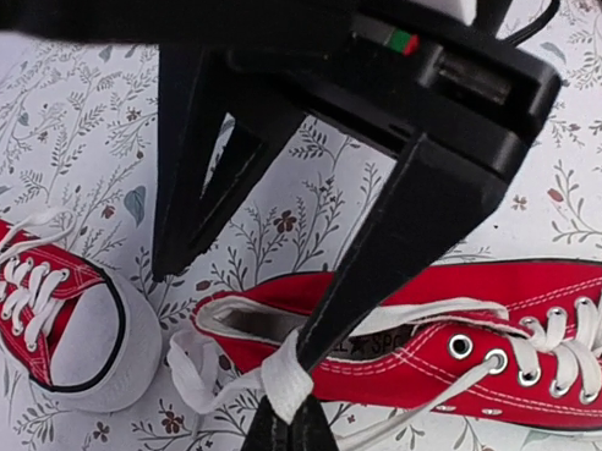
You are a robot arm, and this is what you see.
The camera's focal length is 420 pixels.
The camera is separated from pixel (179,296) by twenty-four centimetres.
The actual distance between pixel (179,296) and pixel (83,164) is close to sixteen centimetres.
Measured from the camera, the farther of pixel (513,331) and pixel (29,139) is pixel (29,139).
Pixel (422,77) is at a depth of eight centimetres.
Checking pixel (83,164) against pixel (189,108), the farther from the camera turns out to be pixel (83,164).
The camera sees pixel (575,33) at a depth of twenty-eight centimetres.
